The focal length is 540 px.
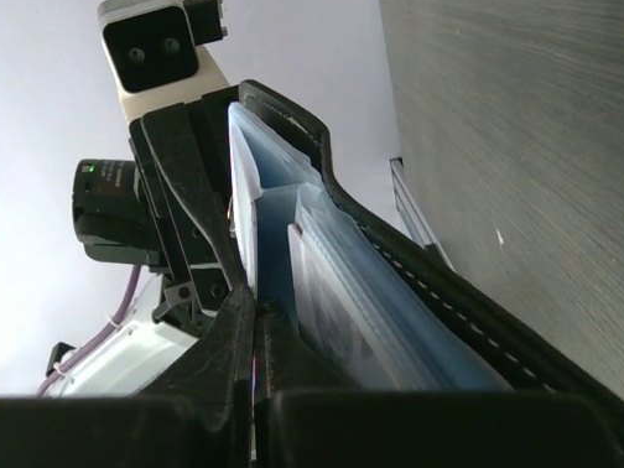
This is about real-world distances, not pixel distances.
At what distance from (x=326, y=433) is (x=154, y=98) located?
0.861ft

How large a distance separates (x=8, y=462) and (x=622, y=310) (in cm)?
22.4

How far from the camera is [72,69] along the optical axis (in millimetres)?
637

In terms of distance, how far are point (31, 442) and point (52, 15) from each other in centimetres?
70.0

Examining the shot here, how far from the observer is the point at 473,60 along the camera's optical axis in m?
0.316

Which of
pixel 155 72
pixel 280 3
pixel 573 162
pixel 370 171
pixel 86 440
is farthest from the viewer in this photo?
pixel 370 171

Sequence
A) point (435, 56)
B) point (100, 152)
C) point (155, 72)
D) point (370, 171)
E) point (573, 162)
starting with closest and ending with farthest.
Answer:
1. point (573, 162)
2. point (155, 72)
3. point (435, 56)
4. point (100, 152)
5. point (370, 171)

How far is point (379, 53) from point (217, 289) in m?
0.486

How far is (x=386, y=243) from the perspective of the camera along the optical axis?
0.113m

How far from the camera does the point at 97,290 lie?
769 millimetres

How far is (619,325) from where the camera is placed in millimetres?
215

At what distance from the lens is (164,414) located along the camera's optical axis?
0.109 feet

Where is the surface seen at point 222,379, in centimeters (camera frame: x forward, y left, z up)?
(8.3, 1.4, -2.3)

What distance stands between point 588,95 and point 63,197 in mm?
663

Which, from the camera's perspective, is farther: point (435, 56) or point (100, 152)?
point (100, 152)

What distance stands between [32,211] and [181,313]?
0.449m

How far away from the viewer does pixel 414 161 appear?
586 mm

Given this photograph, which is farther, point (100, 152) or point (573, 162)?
point (100, 152)

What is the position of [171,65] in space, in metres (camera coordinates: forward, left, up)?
(0.266, 0.071, 0.085)

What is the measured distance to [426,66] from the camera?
43.4cm

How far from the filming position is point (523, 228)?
0.296m

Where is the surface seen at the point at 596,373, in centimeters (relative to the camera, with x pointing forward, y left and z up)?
(24.5, -12.5, -6.2)

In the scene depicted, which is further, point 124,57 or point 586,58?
point 124,57
